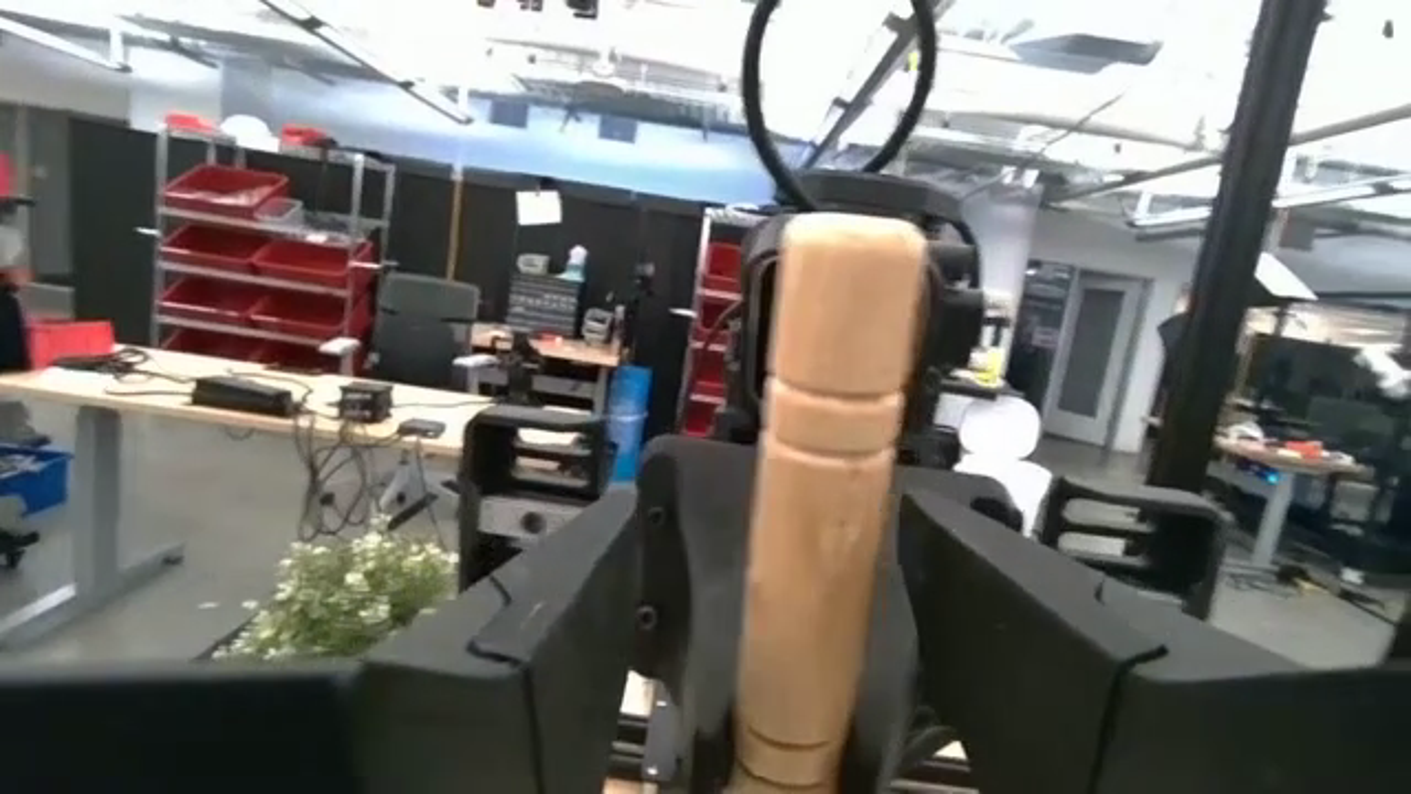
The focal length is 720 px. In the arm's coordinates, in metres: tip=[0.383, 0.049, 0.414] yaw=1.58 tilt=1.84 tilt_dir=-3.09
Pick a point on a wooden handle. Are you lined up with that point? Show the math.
Wooden handle: at (849, 279)
Where the gripper would land if lowered vertically: (756, 655)
Gap right in the image: about 0.001 m
Gap up in the image: about -0.025 m (as if seen from straight overhead; perspective puts the point's pixel above the landing spot)
Image right, in the arm's axes = (cos(yaw), sin(yaw)) = (cos(1.58), sin(1.58)) = (-0.009, 1.000)
Image up, in the arm's axes = (-sin(yaw), cos(yaw)) = (-1.000, -0.009)
Move = gap right * image right + gap up * image up = 0.001 * (-0.009, 1.000) + (-0.025) * (-1.000, -0.009) = (0.025, 0.001) m
Goal = tip + move = (0.383, 0.049) + (0.025, 0.001) = (0.408, 0.050) m
Length of the move = sqrt(0.025^2 + 0.001^2) = 0.025 m
Lined up (within 0.02 m)? 0.025 >= 0.02, so no
